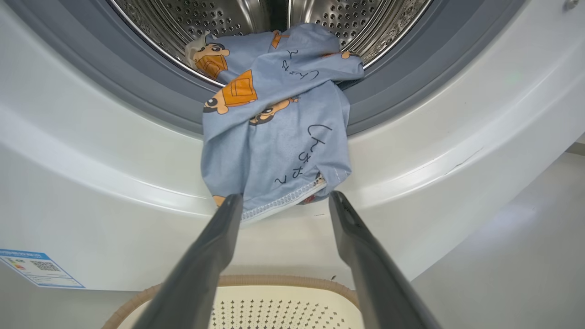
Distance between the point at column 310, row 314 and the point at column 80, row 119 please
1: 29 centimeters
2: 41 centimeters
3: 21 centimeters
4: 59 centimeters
1: 29 centimeters
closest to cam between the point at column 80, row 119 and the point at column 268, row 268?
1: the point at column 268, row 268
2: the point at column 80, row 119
2: the point at column 80, row 119
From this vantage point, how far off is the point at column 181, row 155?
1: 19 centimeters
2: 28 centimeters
1: 19 centimeters
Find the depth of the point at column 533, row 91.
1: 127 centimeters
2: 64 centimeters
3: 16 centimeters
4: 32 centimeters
3: 16 centimeters
